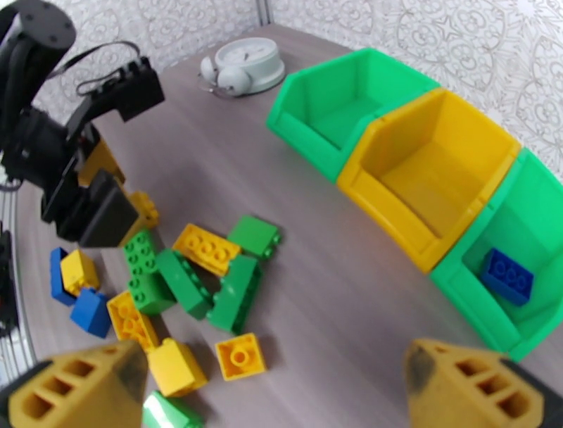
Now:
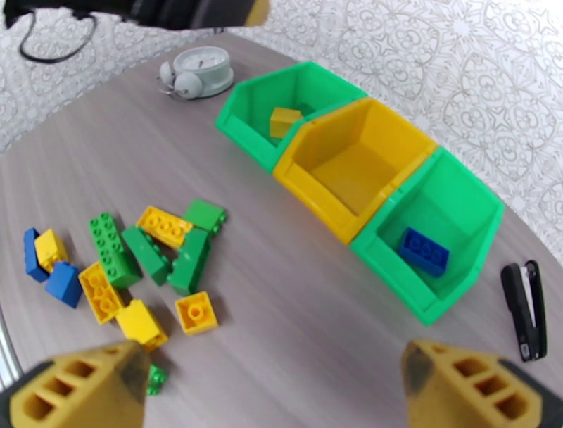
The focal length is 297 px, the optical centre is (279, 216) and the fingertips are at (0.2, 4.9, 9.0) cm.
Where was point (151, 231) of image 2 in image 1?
[190, 255]
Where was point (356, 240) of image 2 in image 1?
[438, 268]
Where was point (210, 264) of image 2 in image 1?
[261, 295]
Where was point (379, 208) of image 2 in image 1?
[467, 229]
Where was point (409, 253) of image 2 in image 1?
[492, 279]
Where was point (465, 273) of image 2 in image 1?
[554, 307]
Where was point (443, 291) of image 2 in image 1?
[526, 327]
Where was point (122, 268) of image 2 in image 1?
[152, 293]
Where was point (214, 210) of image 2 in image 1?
[266, 229]
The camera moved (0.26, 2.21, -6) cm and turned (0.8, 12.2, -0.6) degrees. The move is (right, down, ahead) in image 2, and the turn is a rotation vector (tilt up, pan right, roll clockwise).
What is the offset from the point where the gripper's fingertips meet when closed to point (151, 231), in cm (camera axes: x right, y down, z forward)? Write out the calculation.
Same point in image 1: (190, 255)
Lens distortion: too large to triangulate
Estimated depth: about 30.6 cm
Right of the camera: about -14.2 cm
Down from the camera: about 1.7 cm
Offset = (right, down, depth) - fingertips = (-14.2, 1.7, 30.6) - (0.2, 4.9, 9.0) = (-14.4, -3.2, 21.6) cm
Would closing now pinch that exact spot? no
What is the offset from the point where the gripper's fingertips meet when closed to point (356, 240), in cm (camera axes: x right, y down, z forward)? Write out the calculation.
Same point in image 1: (438, 268)
Lens distortion: too large to triangulate
Estimated depth: about 29.0 cm
Right of the camera: about 7.7 cm
Down from the camera: about 2.4 cm
Offset = (right, down, depth) - fingertips = (7.7, 2.4, 29.0) - (0.2, 4.9, 9.0) = (7.5, -2.5, 20.0) cm
Would closing now pinch that exact spot? no
